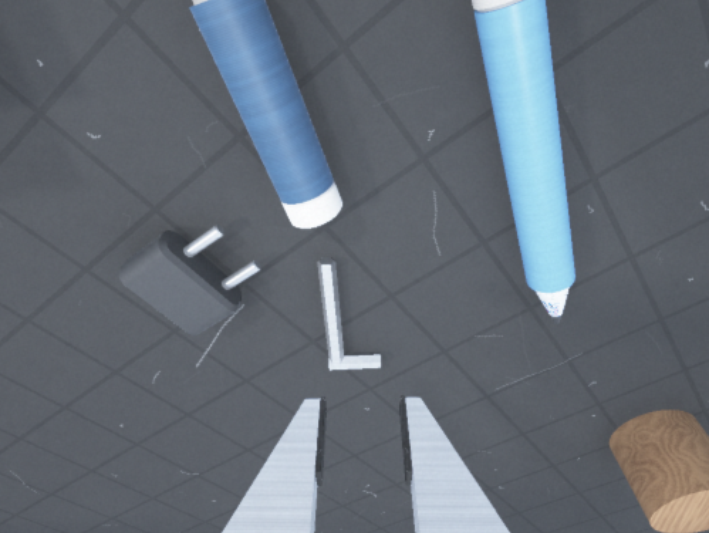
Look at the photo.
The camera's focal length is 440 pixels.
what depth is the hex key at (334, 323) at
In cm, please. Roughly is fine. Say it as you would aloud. nineteen centimetres
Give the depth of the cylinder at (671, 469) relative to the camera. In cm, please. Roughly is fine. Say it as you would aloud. twenty-one centimetres
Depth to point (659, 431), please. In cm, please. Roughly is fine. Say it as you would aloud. twenty-three centimetres
